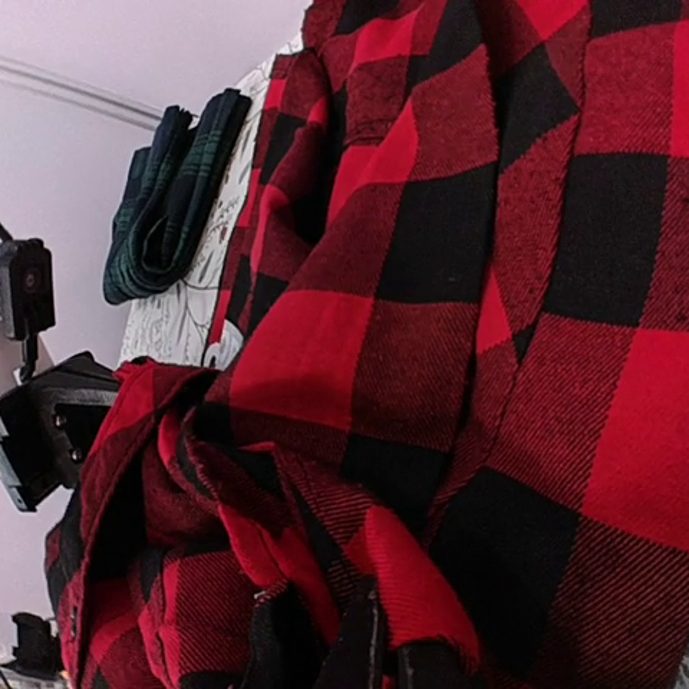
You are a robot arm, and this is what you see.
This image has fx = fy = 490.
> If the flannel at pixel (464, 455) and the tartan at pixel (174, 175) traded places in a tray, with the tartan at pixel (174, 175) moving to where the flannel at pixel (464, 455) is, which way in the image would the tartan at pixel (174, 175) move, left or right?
Right
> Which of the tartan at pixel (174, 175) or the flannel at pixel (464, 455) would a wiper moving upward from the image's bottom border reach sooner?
The flannel
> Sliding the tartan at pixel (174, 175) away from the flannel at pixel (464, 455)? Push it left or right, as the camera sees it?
Left
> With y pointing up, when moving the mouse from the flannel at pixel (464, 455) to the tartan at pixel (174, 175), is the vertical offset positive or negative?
Positive
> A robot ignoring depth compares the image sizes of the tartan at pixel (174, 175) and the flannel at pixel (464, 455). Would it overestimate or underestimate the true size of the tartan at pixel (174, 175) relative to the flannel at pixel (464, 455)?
Underestimate
